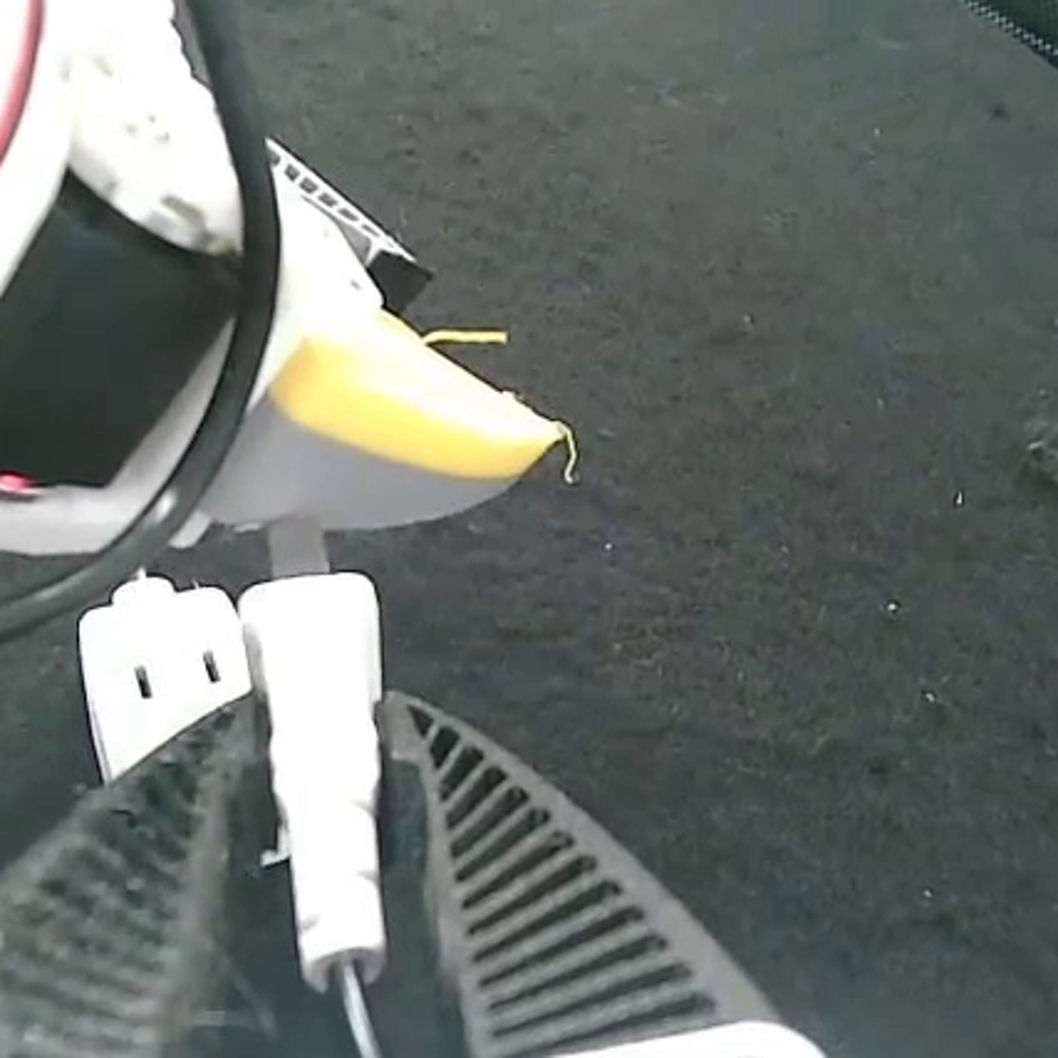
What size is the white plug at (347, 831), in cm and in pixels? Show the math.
Physical size ≈ 4.4 cm
Endpoints: (304, 577), (372, 975)
Size in the image = √((372 − 304)² + (975 − 577)²) = 404 px
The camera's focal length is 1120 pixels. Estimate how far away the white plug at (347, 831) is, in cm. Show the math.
Depth = focal length × physical size ÷ size in the image = 1120 × 4.4 ÷ 404 = 12.2 cm
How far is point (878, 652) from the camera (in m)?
0.248
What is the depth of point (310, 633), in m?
0.128
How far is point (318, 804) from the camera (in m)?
0.121
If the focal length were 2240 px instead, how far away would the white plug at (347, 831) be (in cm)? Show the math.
Depth = focal length × physical size ÷ size in the image = 2240 × 4.4 ÷ 404 = 24.4 cm
